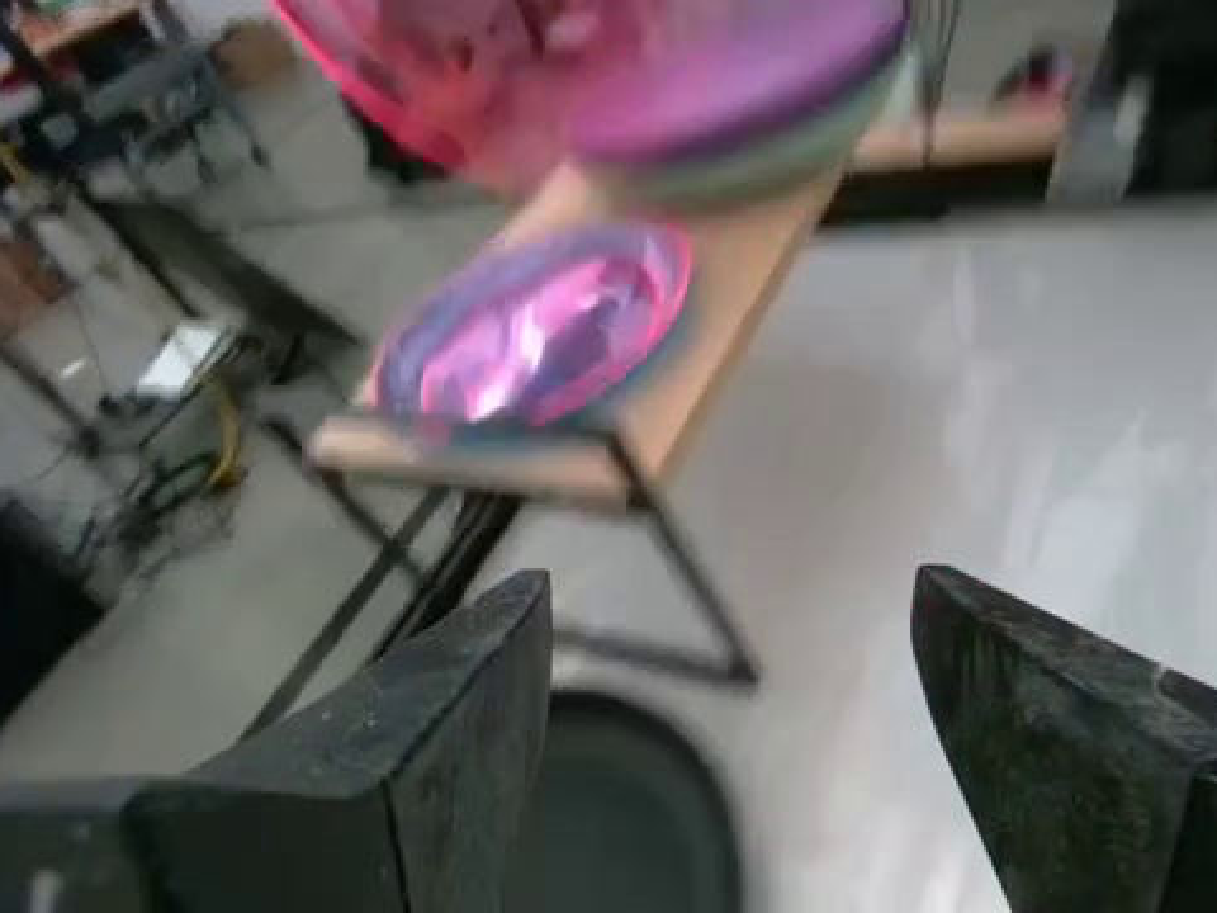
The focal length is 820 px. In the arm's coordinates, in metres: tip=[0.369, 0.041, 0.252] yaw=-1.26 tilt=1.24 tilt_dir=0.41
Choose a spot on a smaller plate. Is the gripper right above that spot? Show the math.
Smaller plate: at (533, 323)
Spot straight below the gripper: below the picture
Offset right in the picture ≈ -0.106 m
Offset up in the picture ≈ 0.270 m
Picture right, in the arm's axes = (cos(yaw), sin(yaw)) = (cos(-1.26), sin(-1.26)) = (0.306, -0.952)
Picture up, in the arm's axes = (-sin(yaw), cos(yaw)) = (0.952, 0.306)
Move = offset right × picture right + offset up × picture up = -0.106 × (0.306, -0.952) + 0.270 × (0.952, 0.306) = (0.225, 0.184) m
Target = tip + move = (0.369, 0.041) + (0.225, 0.184) = (0.594, 0.225) m
Length of the move = √(0.225² + 0.184²) = 0.291 m
Lined up (within 0.02 m)? 0.291 ≥ 0.02, so no
